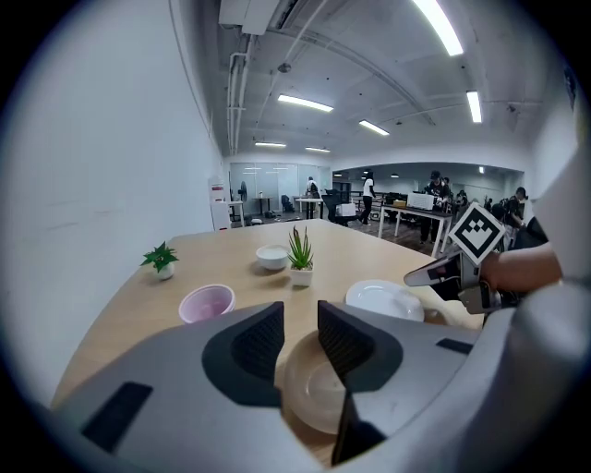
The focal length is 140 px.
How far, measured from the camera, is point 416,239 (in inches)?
104.72

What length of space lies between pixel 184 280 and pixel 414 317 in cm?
53.9

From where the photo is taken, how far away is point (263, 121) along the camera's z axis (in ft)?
13.093

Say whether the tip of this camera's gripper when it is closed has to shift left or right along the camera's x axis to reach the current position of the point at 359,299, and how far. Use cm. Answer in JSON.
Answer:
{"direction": "right", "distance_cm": 11.7}

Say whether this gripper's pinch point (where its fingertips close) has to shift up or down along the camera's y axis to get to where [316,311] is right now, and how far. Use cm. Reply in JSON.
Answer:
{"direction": "down", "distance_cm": 8.8}

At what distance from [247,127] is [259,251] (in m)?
5.793

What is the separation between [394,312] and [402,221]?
5.277 metres

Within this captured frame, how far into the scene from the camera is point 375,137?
4139 millimetres

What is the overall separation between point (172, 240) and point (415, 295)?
3.416 feet

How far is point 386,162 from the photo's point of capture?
4151 millimetres

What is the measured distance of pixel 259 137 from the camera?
185.73 inches

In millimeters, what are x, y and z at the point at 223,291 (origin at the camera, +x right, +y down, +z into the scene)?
(-110, 82, 179)

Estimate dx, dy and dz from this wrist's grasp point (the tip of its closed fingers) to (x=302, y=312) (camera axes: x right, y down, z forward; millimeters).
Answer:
(-1, 88, 124)

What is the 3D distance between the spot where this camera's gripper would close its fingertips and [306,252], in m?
0.198

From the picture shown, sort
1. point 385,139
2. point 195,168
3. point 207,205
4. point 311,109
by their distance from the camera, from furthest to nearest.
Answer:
point 385,139
point 311,109
point 207,205
point 195,168

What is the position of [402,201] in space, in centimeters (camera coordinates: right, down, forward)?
(200.7, -64.6, 230.4)

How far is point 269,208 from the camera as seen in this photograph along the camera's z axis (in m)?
5.529

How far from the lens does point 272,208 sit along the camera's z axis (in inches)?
221.50

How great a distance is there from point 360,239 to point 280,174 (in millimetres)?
5581

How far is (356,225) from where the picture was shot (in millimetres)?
3853

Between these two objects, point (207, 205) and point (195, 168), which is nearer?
point (195, 168)

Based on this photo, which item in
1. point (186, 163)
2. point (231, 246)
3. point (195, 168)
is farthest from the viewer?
point (195, 168)

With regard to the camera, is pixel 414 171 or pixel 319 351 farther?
pixel 414 171

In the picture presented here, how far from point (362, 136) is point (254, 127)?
4.158m

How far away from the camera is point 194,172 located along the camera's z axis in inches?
51.50

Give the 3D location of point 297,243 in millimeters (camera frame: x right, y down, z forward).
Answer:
(-2, 18, 302)

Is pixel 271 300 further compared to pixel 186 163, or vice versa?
pixel 186 163
